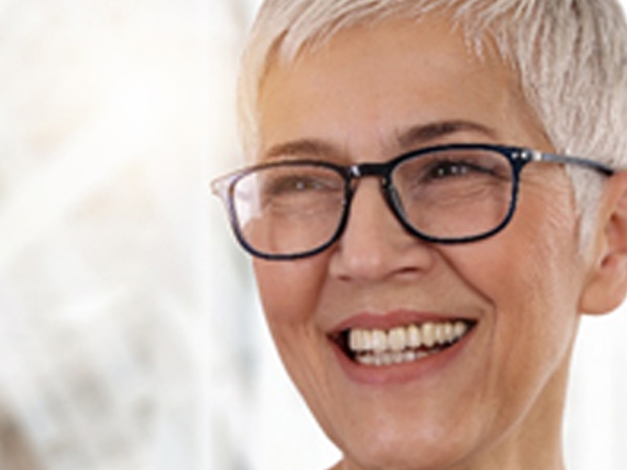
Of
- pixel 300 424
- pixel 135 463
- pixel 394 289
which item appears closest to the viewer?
pixel 394 289

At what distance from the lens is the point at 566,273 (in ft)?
2.33

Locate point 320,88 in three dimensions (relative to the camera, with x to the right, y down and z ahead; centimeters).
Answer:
(0, -5, 70)

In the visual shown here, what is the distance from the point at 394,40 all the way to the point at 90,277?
1.13 metres

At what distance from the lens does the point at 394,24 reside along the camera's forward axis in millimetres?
699

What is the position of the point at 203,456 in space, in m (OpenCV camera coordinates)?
(-0.10, 0.20, 1.84)

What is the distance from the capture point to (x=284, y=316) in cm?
71

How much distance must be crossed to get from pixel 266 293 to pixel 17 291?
1046 millimetres

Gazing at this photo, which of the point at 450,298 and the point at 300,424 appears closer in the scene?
the point at 450,298

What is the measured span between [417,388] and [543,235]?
7 centimetres

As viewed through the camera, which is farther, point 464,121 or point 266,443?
point 266,443

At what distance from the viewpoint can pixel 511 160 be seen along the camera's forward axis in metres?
0.68

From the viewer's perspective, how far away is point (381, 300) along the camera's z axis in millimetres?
686

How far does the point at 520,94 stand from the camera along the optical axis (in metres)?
0.70

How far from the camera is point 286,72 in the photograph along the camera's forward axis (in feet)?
2.34

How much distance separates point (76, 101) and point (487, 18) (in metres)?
1.10

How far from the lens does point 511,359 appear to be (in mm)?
701

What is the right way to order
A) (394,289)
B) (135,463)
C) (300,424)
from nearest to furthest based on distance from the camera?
(394,289), (300,424), (135,463)

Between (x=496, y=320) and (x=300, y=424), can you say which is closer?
(x=496, y=320)

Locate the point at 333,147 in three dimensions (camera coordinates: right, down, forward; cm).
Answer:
(1, -3, 69)

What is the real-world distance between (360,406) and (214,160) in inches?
38.9

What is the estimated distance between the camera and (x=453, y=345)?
69 cm
